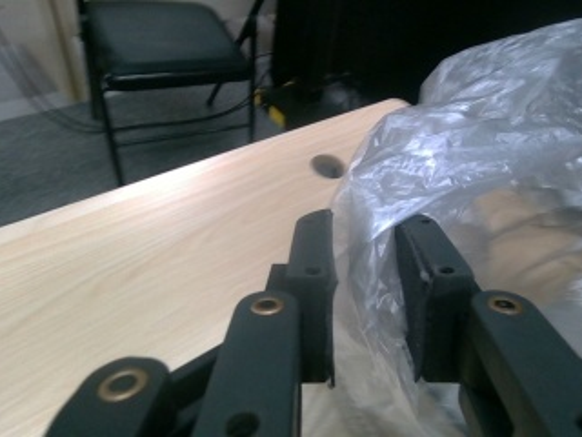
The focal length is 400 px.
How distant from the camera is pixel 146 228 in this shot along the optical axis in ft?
1.431

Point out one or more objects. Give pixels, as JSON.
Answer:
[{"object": "bag", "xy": [502, 137]}]

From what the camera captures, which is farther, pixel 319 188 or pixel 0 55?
pixel 0 55

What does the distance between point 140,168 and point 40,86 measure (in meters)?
0.516

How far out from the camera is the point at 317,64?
5.174 ft

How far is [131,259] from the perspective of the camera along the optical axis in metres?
0.410

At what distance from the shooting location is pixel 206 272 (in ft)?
1.360

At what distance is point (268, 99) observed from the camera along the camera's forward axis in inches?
67.98

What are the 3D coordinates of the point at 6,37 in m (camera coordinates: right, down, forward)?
(-0.903, -0.578, 1.338)

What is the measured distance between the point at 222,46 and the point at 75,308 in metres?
1.009

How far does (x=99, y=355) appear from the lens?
0.345m

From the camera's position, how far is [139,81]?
41.83 inches

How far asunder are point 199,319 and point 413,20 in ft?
4.819

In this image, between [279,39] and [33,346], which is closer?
[33,346]

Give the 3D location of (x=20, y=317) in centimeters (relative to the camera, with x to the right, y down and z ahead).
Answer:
(-22.9, 8.5, 35.6)

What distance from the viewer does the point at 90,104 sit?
1.520 meters

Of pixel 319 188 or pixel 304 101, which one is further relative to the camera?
pixel 304 101

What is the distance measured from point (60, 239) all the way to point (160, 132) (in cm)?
120.0
